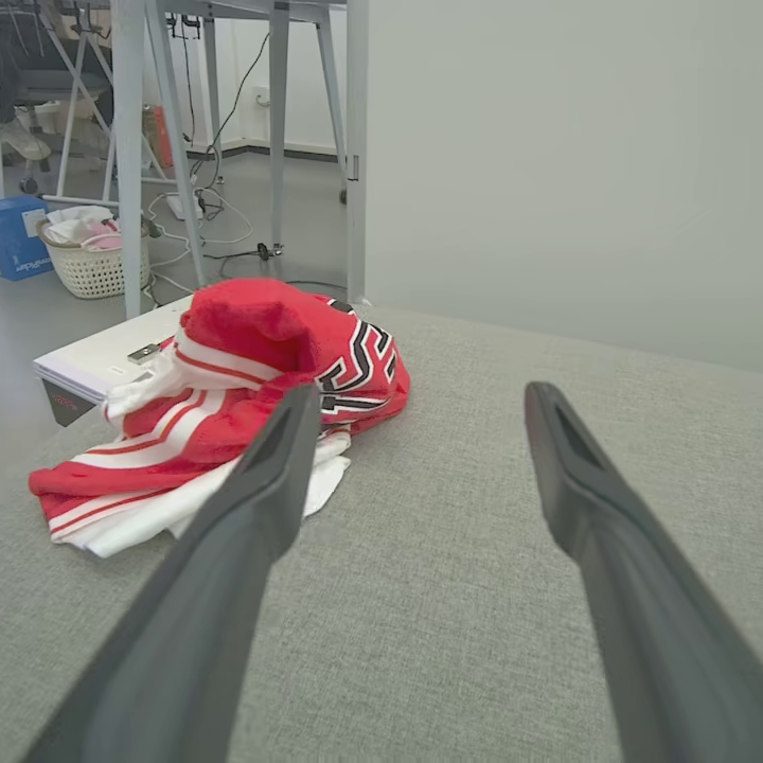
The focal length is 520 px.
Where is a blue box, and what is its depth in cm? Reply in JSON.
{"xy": [7, 218], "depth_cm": 133.0}
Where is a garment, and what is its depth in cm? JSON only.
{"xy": [271, 337], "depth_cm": 27.0}
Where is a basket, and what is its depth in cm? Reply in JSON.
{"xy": [88, 271], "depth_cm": 126.2}
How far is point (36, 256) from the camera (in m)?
1.41
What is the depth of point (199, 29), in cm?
215.8
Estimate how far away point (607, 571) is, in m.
0.07
